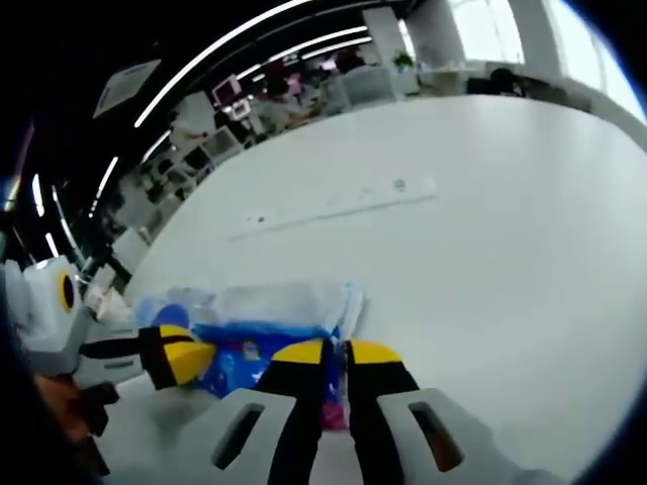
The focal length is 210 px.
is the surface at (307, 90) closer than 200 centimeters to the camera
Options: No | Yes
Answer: No
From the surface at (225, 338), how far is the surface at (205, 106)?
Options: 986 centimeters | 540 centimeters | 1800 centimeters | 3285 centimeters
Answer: 540 centimeters
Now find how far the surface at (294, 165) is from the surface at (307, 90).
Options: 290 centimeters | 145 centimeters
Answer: 290 centimeters
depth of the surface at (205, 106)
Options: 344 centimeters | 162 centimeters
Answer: 344 centimeters
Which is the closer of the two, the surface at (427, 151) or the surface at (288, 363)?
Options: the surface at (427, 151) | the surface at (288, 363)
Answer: the surface at (288, 363)
